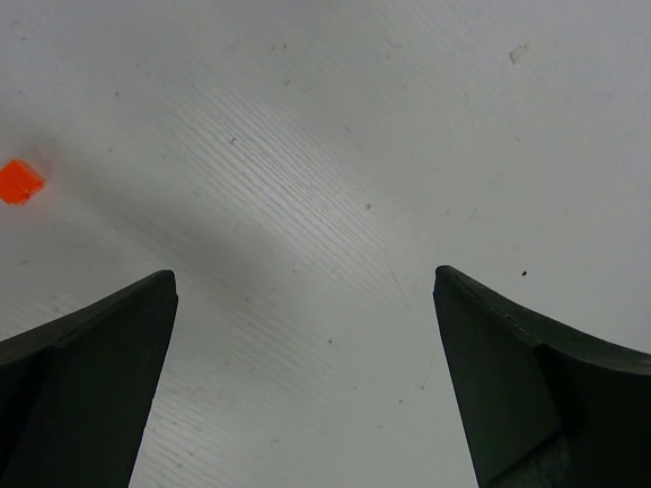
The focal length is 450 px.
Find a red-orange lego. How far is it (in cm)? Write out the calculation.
Location: (16, 183)
Edges: (1, 197), (31, 168)
Size in the image = √((31 − 1)² + (197 − 168)²) = 42 px
True size ≈ 1.7 cm
Distance from the camera = focal length × true size ÷ size in the image = 450 × 1.7 ÷ 42 = 18.2 cm
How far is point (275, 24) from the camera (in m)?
0.239
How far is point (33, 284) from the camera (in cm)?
21.2
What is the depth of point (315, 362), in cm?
26.2
